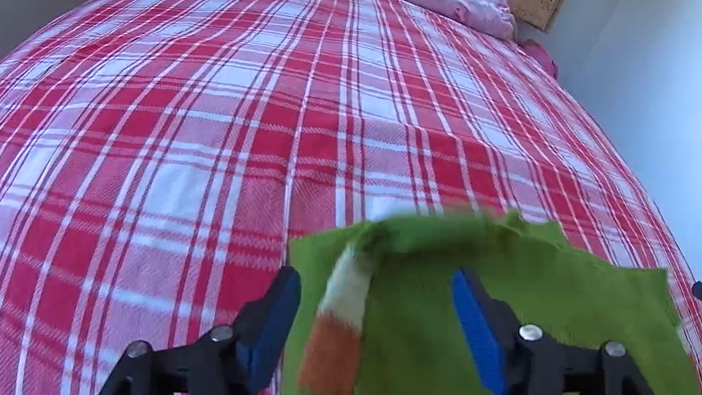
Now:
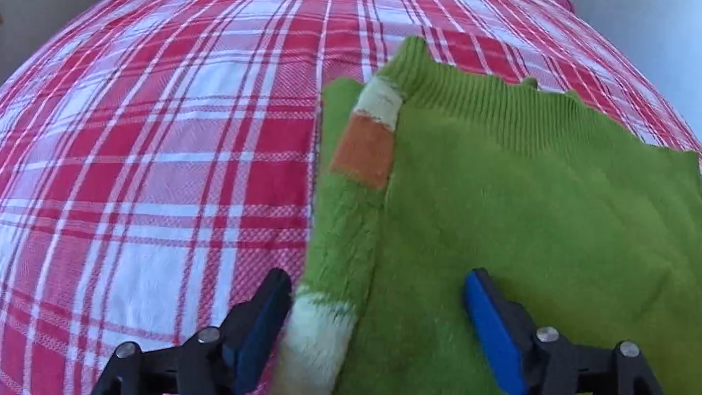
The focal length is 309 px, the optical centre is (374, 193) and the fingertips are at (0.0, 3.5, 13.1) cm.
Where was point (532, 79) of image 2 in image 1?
[515, 211]
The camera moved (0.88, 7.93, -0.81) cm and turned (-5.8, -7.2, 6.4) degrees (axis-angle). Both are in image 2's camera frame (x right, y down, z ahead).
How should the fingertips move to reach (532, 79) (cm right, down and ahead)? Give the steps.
Match in image 1: (515, 211)
Lens distortion: too large to triangulate
Depth: about 23.0 cm
Right of the camera: about 13.8 cm
Down from the camera: about -9.9 cm
From the fingertips = (right, down, depth) - fingertips = (13.8, -9.9, 23.0) - (0.0, 3.5, 13.1) = (13.8, -13.4, 9.9) cm
Would the fingertips close on that exact spot? no
